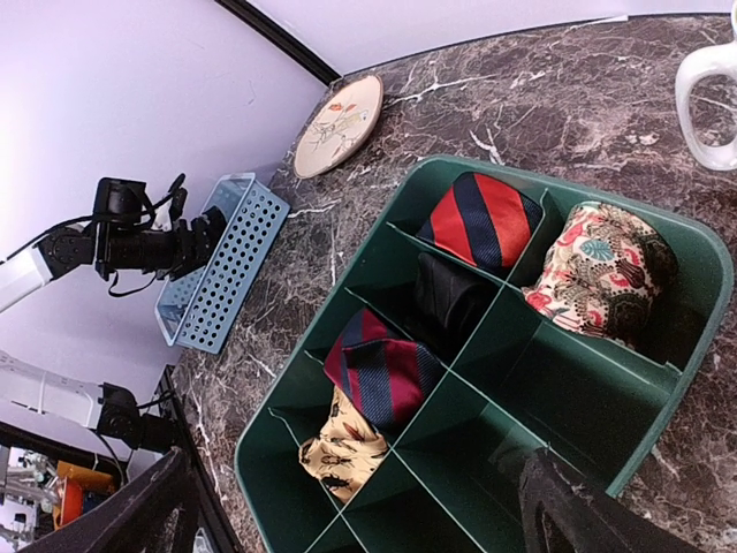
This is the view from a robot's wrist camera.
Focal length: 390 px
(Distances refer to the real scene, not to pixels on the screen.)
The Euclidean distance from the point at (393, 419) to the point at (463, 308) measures 8 cm.
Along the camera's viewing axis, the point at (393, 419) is 24 cm out.
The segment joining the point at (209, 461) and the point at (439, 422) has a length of 41 cm.
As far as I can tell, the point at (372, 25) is 58 cm from the camera.
